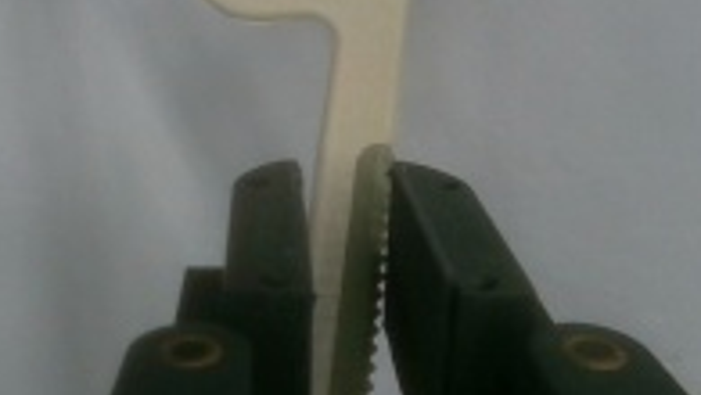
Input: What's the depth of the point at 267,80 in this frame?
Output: around 16.5 cm
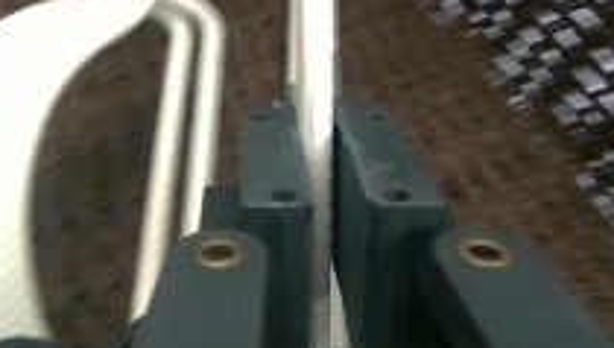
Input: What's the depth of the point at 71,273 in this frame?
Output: around 20.7 cm
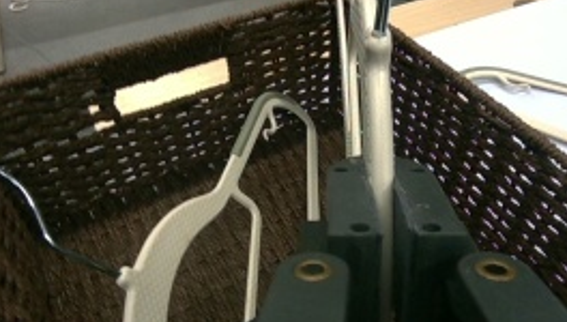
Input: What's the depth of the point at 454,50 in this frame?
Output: around 48.2 cm
